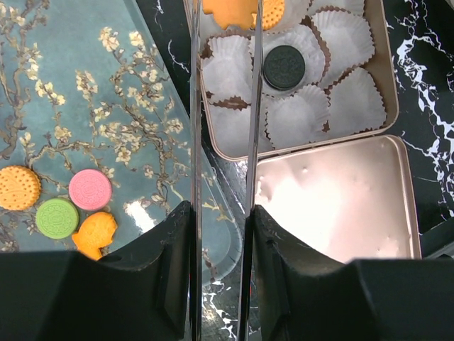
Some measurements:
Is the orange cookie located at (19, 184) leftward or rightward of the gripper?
Left

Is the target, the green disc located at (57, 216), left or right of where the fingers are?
Left

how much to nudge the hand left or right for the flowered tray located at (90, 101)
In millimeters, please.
148 millimeters to the left

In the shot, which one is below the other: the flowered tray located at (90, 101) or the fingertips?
The fingertips

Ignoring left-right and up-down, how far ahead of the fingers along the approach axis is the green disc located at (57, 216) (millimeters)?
Approx. 73 millimeters

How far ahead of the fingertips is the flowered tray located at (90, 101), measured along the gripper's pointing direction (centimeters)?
Approx. 16.9 centimeters

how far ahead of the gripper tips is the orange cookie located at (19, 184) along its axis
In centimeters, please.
Approx. 9.4 centimeters

